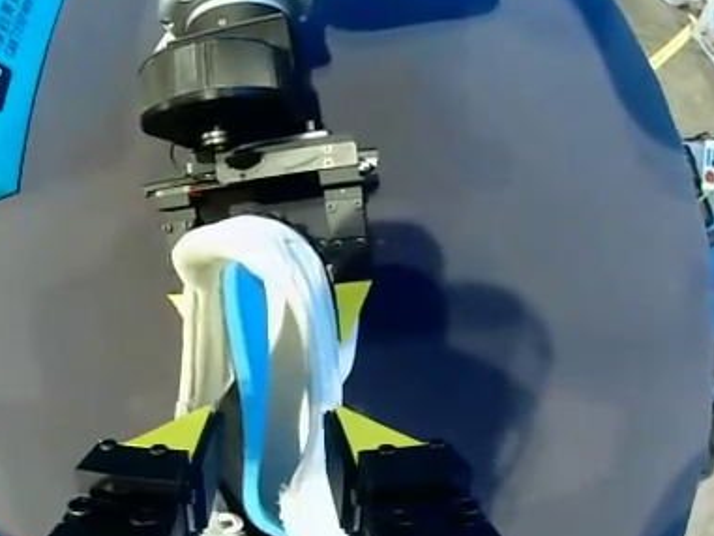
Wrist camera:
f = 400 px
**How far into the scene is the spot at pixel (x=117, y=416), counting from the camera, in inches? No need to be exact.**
about 10 inches

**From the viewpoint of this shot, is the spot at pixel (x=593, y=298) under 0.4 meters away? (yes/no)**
yes

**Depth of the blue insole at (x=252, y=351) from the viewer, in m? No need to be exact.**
about 0.14 meters

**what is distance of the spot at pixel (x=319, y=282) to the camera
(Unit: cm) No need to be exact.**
about 18 centimeters

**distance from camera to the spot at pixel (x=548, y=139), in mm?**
about 266 millimeters

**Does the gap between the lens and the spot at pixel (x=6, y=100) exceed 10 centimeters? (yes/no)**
yes

